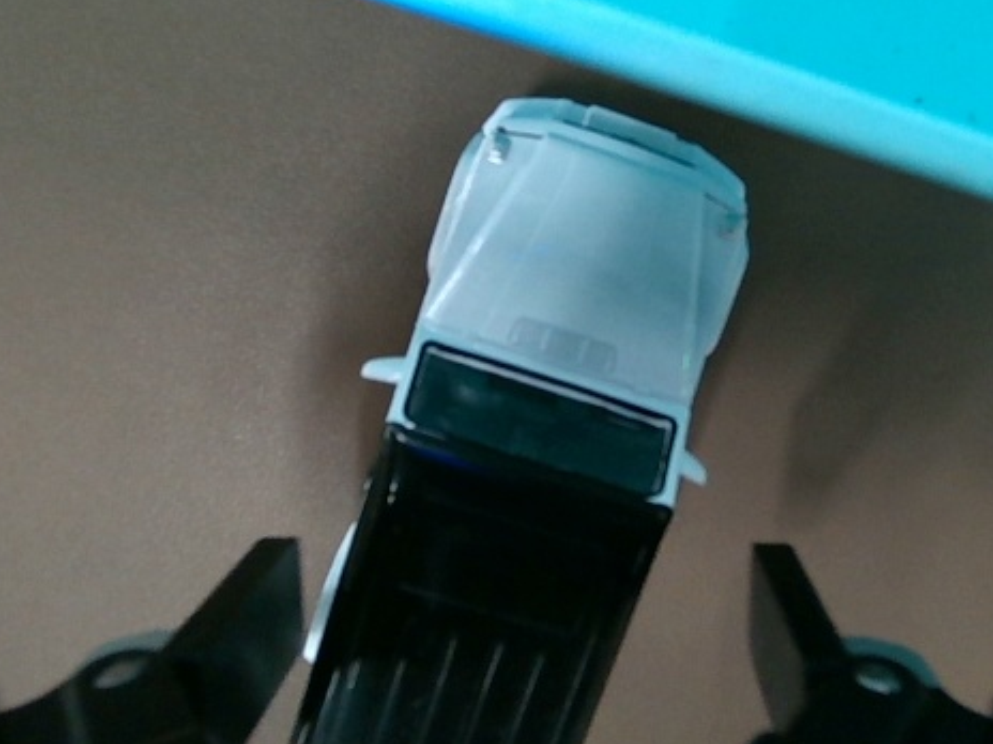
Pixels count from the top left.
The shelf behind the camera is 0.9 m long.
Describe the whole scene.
A toy vehicle with a pale hood and a black roof sits on a plain brown surface, seen from above. A bright blue object with a lighter edge fills the upper right corner. Two dark gripper fingers reach in from the bottom corners, on either side of the vehicle.
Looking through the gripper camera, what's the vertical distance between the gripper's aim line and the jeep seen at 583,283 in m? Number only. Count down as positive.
-0.061
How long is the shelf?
The shelf is 0.9 m long.
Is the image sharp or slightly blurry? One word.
Blurry
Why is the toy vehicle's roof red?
The roof isn't red; it is black.
